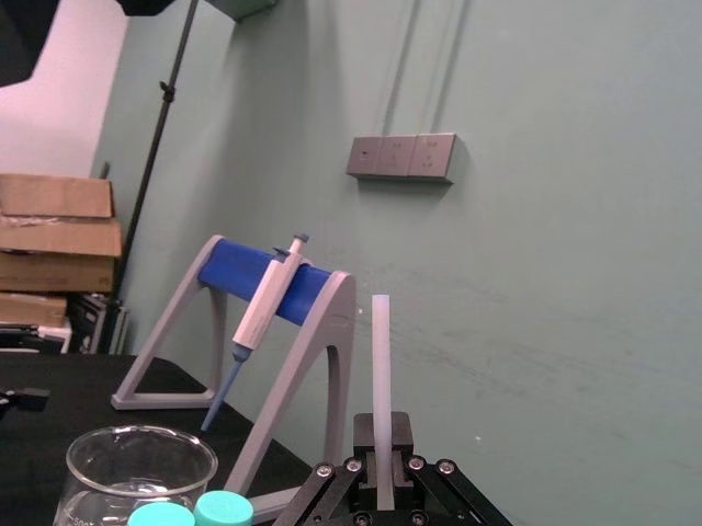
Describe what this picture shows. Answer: A pipette hangs on a stand on a black table, with a clear glass beaker and two round caps nearby, cardboard boxes behind, and a robot gripper at the bottom edge.
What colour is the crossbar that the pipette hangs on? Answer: The crossbar is blue.
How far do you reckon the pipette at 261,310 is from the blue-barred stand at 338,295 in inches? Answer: 3.6 in
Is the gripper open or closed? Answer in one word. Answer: Closed
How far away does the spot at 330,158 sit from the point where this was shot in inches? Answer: 42.0 in
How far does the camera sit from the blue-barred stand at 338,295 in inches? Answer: 18.0 in
